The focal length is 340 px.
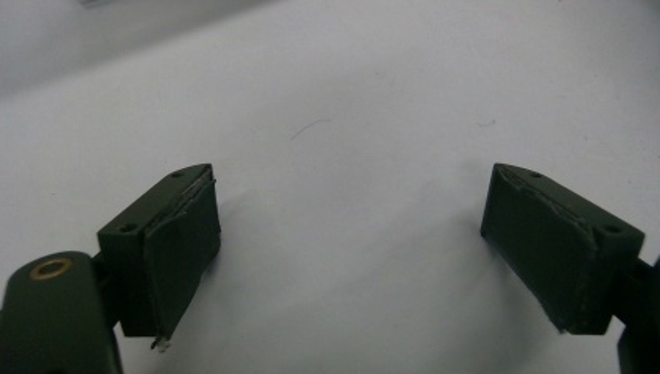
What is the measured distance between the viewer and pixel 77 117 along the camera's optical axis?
0.121 metres

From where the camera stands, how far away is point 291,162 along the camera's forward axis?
0.113 metres

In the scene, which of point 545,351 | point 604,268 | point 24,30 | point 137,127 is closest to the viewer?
point 604,268

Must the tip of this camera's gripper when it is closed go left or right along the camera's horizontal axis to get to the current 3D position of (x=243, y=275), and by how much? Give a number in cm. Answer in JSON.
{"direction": "left", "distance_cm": 3.5}

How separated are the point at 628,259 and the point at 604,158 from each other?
0.074 metres

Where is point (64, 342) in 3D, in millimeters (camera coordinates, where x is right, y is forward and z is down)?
(-36, 45, 21)

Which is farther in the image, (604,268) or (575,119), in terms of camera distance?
(575,119)

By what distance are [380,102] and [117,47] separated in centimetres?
10.8

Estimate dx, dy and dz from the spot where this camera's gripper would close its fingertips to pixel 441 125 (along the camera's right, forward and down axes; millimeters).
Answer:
(30, 9, -24)

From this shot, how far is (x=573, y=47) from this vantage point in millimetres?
137

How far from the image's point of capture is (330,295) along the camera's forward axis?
0.312ft

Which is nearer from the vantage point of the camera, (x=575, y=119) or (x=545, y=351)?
(x=545, y=351)

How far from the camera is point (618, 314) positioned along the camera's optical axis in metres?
0.060

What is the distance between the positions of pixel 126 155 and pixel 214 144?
3.0 cm

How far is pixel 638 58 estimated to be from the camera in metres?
0.135

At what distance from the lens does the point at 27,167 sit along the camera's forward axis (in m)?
0.112

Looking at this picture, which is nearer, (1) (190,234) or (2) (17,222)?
(1) (190,234)

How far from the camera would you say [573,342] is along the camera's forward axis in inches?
3.52

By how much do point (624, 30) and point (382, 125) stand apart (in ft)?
0.384

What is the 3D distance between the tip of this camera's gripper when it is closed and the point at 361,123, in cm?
2.6

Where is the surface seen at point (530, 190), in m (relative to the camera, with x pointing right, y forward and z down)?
(0.043, 0.073, 0.001)

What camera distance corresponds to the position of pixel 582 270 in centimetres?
6.1

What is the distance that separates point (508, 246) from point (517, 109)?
0.064 m

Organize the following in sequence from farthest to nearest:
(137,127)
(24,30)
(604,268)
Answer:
(24,30)
(137,127)
(604,268)

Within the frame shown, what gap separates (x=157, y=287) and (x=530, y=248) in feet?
0.255

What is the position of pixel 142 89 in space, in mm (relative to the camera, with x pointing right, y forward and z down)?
(-71, 126, -37)

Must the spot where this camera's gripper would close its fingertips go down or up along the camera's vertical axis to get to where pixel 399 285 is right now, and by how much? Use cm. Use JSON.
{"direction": "down", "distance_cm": 2.6}
